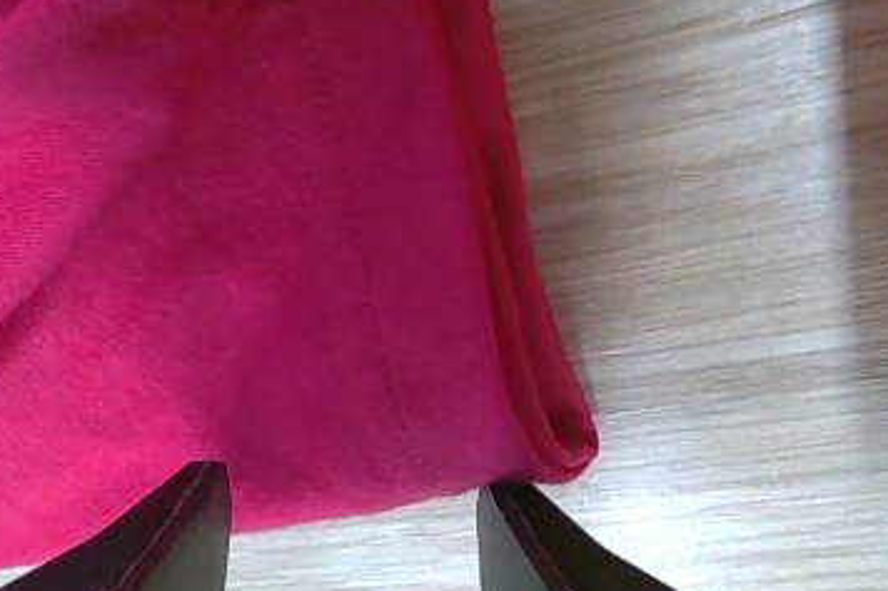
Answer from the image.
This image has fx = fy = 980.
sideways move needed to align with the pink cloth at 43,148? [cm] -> 4.1 to the left
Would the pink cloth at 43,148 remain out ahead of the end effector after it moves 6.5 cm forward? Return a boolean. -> false
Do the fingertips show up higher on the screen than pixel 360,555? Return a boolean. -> true
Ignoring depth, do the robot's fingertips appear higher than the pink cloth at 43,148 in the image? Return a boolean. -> false
